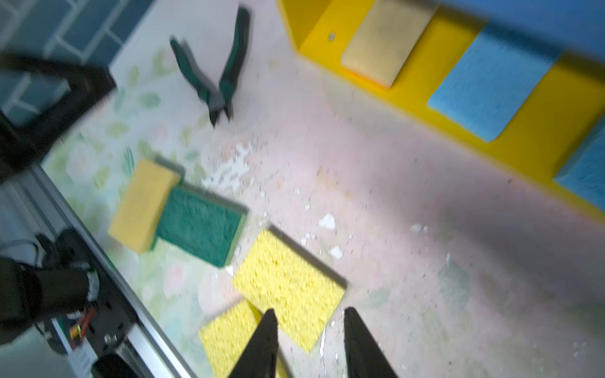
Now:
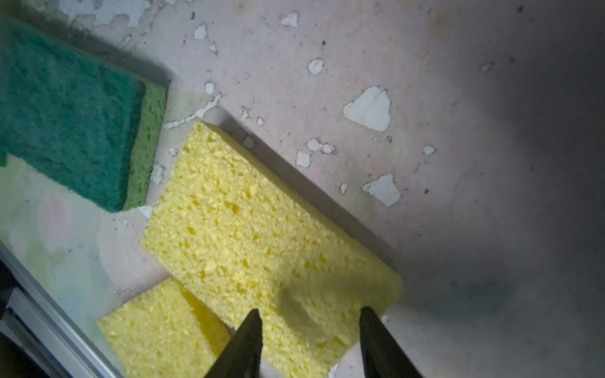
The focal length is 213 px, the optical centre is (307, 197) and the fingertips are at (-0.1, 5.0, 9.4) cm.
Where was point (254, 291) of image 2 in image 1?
[283, 300]
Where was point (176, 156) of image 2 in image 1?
[248, 242]
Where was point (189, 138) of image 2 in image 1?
[258, 235]
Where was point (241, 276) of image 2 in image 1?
[277, 294]
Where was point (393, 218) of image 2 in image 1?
[341, 263]
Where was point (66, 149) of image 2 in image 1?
[202, 241]
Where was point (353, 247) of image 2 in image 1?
[324, 276]
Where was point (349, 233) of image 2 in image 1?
[324, 272]
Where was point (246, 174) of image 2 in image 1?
[281, 249]
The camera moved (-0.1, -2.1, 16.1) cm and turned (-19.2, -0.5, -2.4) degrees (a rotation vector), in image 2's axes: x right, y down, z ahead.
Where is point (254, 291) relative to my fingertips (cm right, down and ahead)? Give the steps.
Same point in image 1: (283, 300)
Lens distortion: small, but non-square pixels can throw off triangulation
Depth by eye ≈ 10.7 cm
Right of the camera ≈ -2.7 cm
Down from the camera ≈ 4.4 cm
Offset = (right, down, depth) − fingertips = (-2.7, 4.4, 10.7) − (-0.1, 5.0, 9.4) = (-2.6, -0.6, 1.3) cm
Between the fingers? maybe
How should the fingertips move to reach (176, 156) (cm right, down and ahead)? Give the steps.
Same point in image 1: (248, 242)
Lens distortion: small
With the camera's turn undone = (248, 242) rotated by (19.2, 0.5, 2.4) degrees = (250, 167)
Shift in x = 250 − 176 = 74 px
Pixels from centre = 250 − 307 = -57 px
Depth = (focal length × move right − pixels from centre × move ahead) / shift = (213 × (-0.1) − (-57) × 16.1) / 74 = (-21.3 − (-917.7)) / 74 = 896.4 / 74 = 12.1 cm
Right of the camera = (x − centre x) × depth / focal length = (176 − 307) × 12.1 / 213 = -7.4 cm
Down from the camera = (y − centre y) × depth / focal length = (156 − 197) × 12.1 / 213 = -2.3 cm
Offset = (right, down, depth) − fingertips = (-7.4, -2.3, 12.1) − (-0.1, 5.0, 9.4) = (-7.3, -7.3, 2.7) cm
Between the fingers? no
